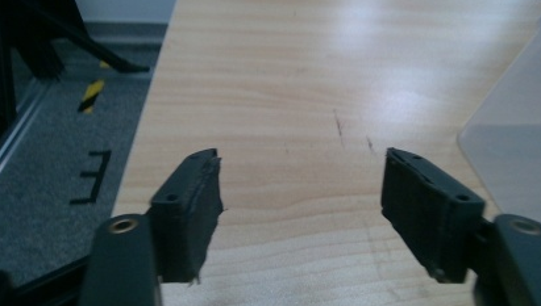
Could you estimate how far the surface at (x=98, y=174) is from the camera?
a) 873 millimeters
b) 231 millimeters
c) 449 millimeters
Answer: a) 873 millimeters
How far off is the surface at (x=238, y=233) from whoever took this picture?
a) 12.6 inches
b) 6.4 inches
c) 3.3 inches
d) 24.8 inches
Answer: b) 6.4 inches
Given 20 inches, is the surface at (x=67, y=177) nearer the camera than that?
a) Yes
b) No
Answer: b) No
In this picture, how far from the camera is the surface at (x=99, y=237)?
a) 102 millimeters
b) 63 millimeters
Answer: b) 63 millimeters
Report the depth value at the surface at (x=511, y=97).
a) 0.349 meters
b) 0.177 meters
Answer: b) 0.177 meters
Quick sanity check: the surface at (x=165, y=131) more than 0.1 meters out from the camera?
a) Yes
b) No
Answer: a) Yes
